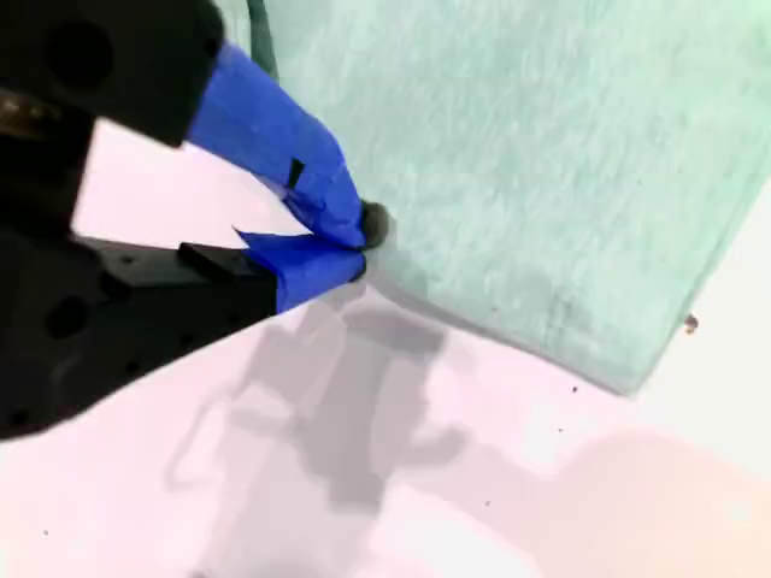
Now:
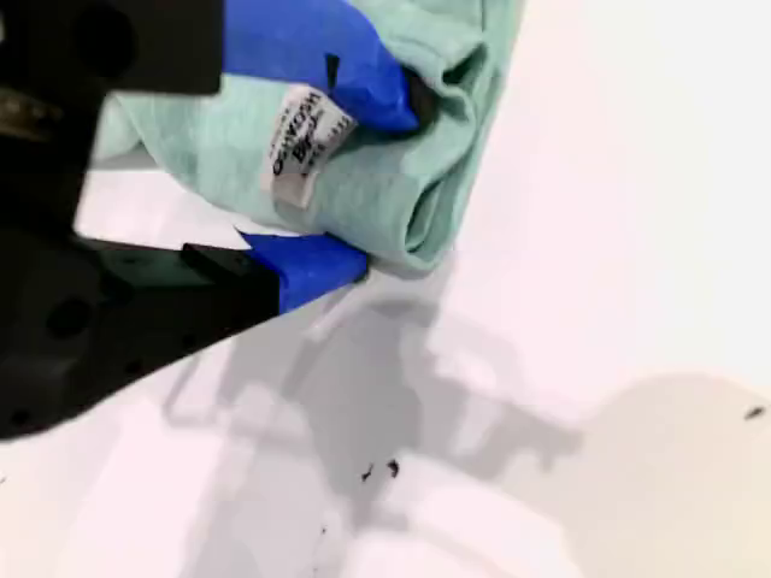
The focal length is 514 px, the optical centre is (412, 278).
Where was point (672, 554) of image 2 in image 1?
out of view
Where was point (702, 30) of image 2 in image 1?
out of view
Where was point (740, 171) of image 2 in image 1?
out of view
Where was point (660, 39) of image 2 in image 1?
out of view
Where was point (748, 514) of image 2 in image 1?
out of view
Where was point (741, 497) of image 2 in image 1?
out of view
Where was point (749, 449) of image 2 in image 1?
out of view
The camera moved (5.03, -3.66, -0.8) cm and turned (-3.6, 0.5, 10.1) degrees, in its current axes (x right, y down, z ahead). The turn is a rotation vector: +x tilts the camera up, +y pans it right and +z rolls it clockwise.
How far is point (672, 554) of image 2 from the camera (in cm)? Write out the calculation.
Match in image 1: out of view, so can't triangulate
Depth ≈ 8.0 cm
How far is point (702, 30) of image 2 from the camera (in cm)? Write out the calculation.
Match in image 1: out of view, so can't triangulate
Depth ≈ 8.4 cm
